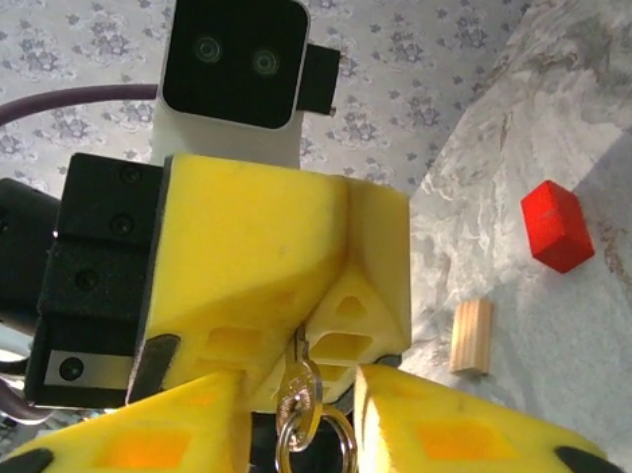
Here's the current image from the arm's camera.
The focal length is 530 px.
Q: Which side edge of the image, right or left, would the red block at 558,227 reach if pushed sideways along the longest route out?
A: left
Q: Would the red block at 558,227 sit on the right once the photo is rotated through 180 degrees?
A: no
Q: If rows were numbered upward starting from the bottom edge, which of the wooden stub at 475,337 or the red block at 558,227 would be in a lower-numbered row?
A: the wooden stub
